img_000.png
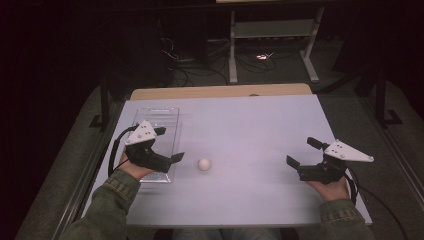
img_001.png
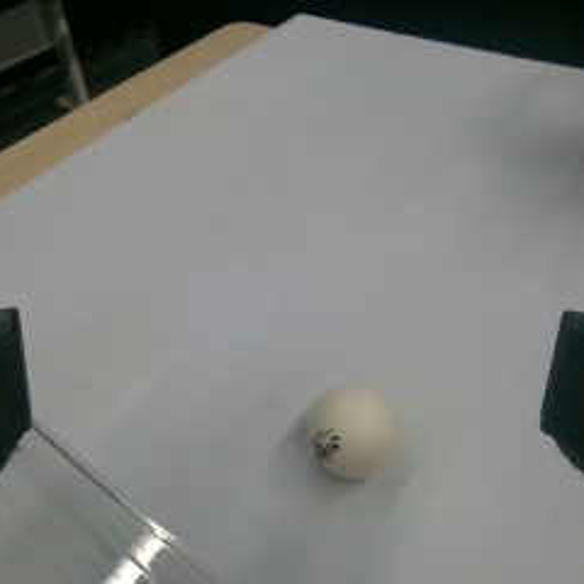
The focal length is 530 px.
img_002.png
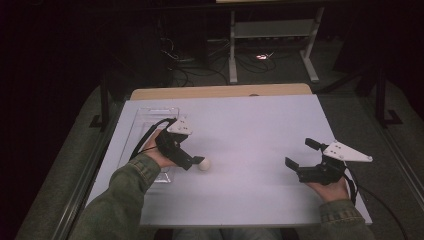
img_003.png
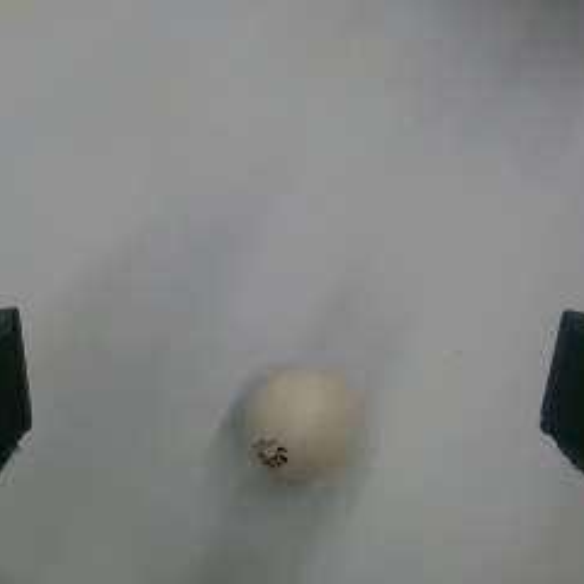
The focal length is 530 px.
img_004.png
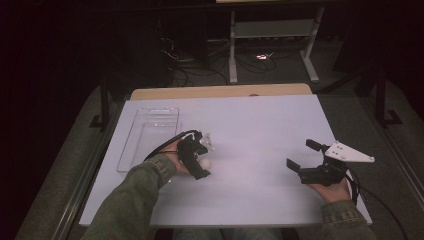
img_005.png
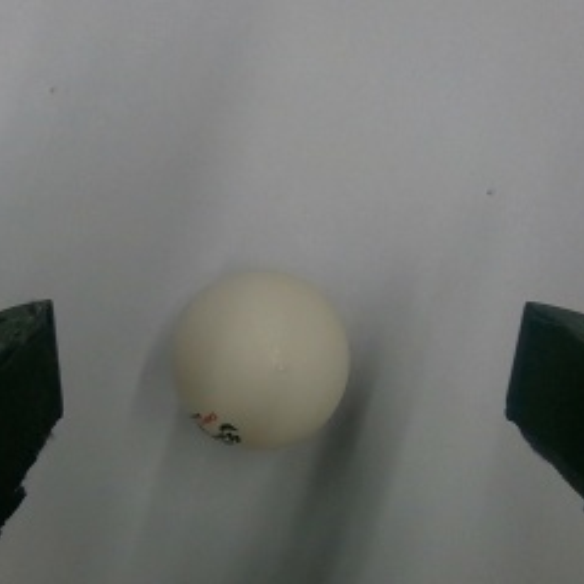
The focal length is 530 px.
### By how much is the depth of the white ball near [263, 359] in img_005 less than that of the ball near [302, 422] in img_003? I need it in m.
0.069

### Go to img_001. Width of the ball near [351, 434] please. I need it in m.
0.040

